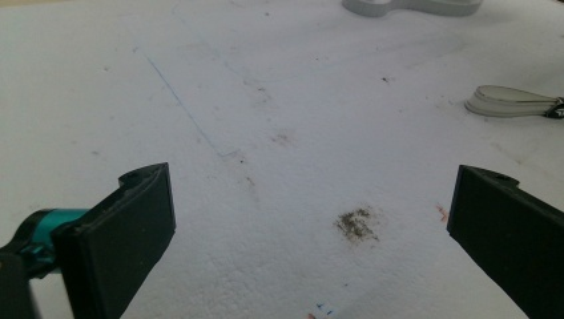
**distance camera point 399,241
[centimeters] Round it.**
15 cm

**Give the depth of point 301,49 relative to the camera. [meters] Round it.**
0.28 m

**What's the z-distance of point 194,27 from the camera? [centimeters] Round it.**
28 cm

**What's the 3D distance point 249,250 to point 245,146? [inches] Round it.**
3 in

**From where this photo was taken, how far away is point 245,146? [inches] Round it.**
7 in

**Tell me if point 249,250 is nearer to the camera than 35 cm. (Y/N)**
Y

